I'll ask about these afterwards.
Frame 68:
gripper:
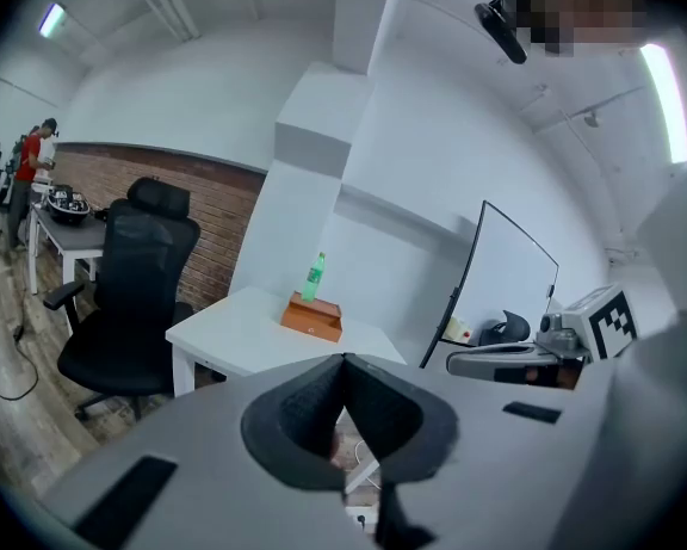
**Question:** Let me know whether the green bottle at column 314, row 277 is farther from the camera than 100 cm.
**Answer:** No

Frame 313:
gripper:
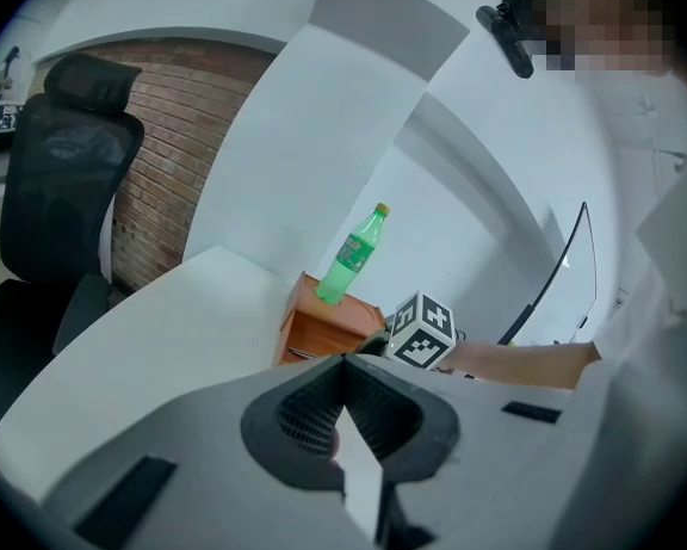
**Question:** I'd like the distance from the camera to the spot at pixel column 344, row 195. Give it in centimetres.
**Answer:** 44.9 cm

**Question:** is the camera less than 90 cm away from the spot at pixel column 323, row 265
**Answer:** Yes

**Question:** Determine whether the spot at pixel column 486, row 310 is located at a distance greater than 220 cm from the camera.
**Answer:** No

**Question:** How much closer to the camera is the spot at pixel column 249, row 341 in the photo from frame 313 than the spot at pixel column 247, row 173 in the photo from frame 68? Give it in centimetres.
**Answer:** 74.3 cm

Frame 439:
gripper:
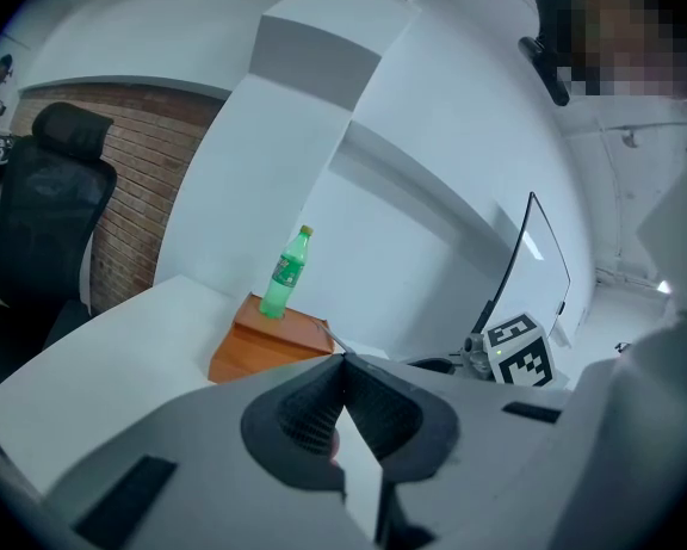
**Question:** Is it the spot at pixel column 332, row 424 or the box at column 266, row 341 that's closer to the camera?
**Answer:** The spot at pixel column 332, row 424

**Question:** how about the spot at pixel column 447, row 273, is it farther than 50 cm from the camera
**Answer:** Yes

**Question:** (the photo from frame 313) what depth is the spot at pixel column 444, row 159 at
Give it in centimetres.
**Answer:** 58.0 cm

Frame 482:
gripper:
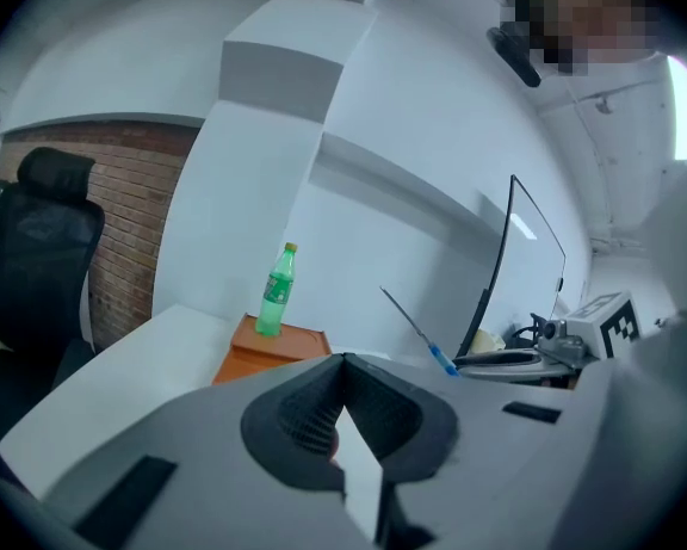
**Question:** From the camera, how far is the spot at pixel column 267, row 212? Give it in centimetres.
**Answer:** 50.7 cm

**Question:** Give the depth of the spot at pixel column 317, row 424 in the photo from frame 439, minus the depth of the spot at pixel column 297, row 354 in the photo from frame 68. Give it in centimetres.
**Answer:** -43.8 cm

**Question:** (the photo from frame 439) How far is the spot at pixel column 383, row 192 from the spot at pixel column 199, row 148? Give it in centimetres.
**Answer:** 71.3 cm

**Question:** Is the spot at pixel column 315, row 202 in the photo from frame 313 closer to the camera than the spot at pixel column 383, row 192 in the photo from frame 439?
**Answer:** Yes

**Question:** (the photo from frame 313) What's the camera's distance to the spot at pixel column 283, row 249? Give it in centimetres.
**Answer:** 49.3 cm

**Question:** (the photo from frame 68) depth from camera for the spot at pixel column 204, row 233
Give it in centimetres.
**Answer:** 104.6 cm

